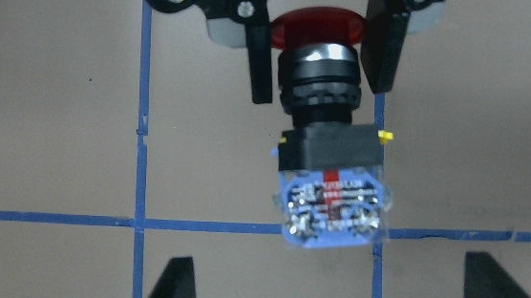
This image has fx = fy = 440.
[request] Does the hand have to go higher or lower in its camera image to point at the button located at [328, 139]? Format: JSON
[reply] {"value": "up"}
